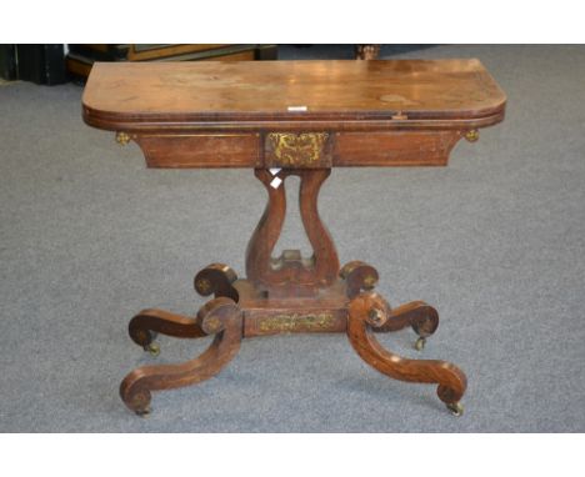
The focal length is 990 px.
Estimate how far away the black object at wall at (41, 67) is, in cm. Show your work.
Opposite edges: (16, 64), (65, 64)
Physical span ≈ 25.2 cm
Apparent span = 65 - 16 = 49 px
Distance from the camera = focal length × physical span / apparent span = 990 × 25.2 / 49 = 509.1 cm
